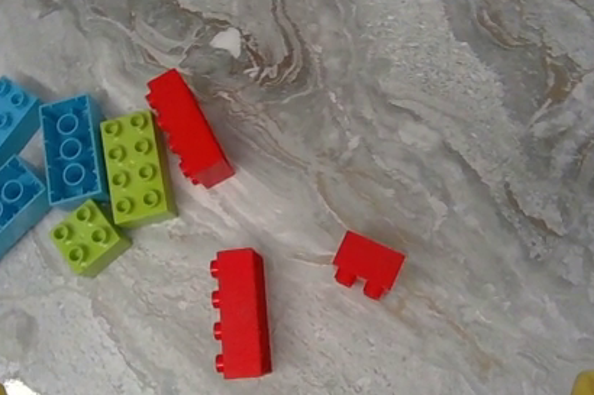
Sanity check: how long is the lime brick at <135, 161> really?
0.065 meters
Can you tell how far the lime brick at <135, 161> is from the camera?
0.325 meters
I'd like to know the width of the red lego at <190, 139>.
0.024 meters
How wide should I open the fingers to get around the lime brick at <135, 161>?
0.033 meters
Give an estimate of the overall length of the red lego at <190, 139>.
0.069 meters
